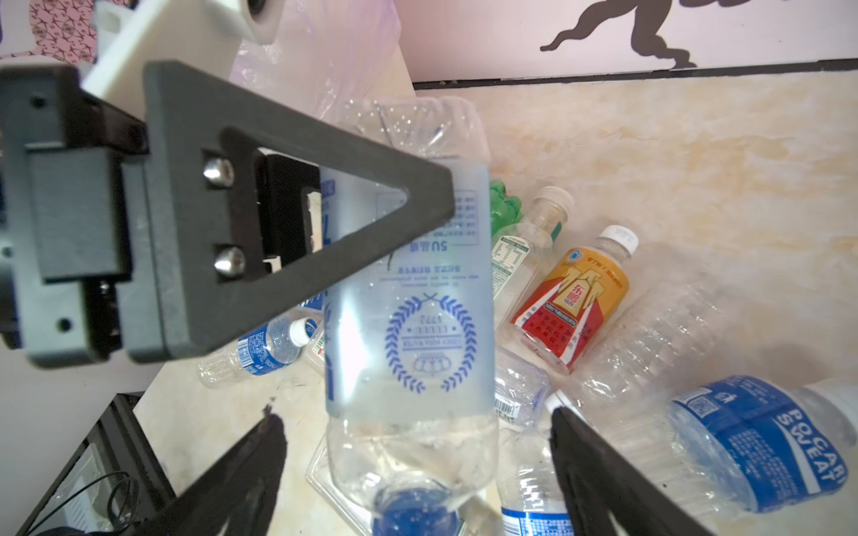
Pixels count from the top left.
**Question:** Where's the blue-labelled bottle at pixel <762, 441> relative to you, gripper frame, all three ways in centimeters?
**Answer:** right by 19.8 cm, down by 7.8 cm, forward by 4.4 cm

